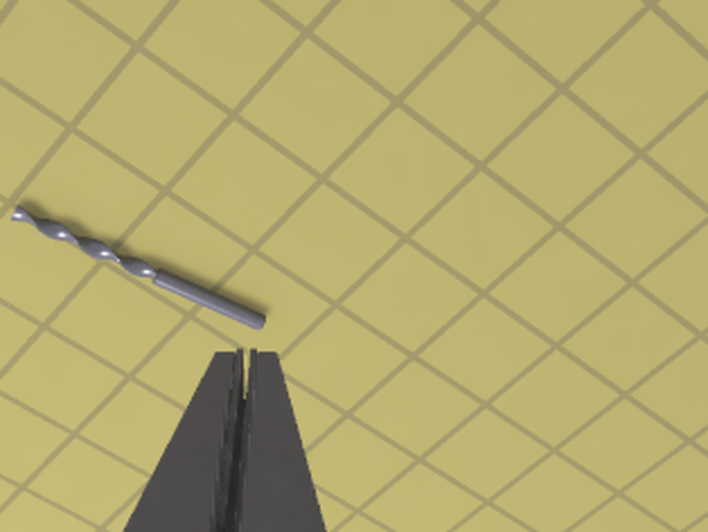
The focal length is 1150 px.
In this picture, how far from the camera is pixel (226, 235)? 24.0 centimeters from the camera.
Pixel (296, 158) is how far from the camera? Roughly 23.0 centimeters.
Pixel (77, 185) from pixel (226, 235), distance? Roughly 3.2 centimeters in a straight line.
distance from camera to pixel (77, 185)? The camera is 23.2 centimeters from pixel (77, 185).
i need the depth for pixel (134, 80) I'd say 21.9 centimeters.
